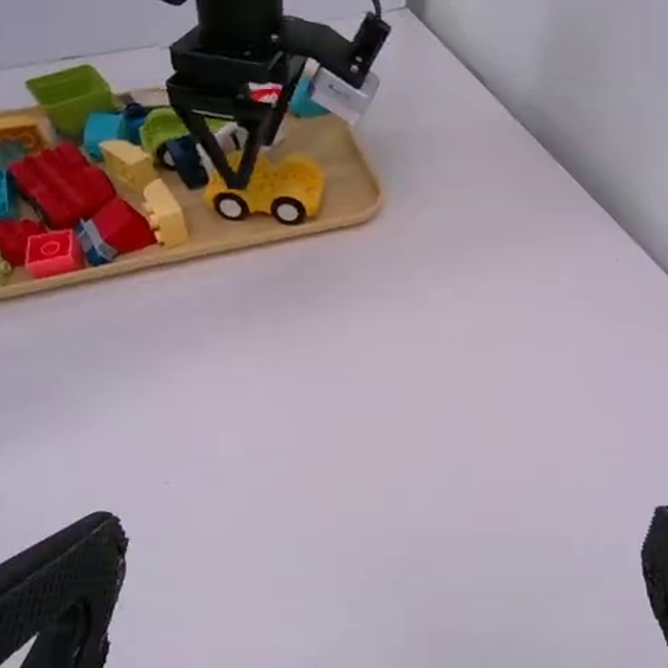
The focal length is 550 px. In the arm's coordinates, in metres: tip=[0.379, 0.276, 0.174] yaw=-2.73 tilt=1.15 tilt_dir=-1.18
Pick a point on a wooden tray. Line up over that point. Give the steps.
Wooden tray: at (259, 234)
Going straight down, the gripper lands: below the image
Offset right in the image ≈ -0.096 m
Offset up in the image ≈ 0.315 m
Image right, in the arm's axes = (cos(yaw), sin(yaw)) = (cos(-2.73), sin(-2.73)) = (-0.916, -0.400)
Image up, in the arm's axes = (-sin(yaw), cos(yaw)) = (0.400, -0.916)
Move = offset right × image right + offset up × image up = -0.096 × (-0.916, -0.400) + 0.315 × (0.400, -0.916) = (0.214, -0.250) m
Target = tip + move = (0.379, 0.276) + (0.214, -0.250) = (0.593, 0.026) m
Length of the move = √(0.214² + (-0.250)²) = 0.329 m
Lined up before moving (within 0.02 m)? 0.329 ≥ 0.02, so no
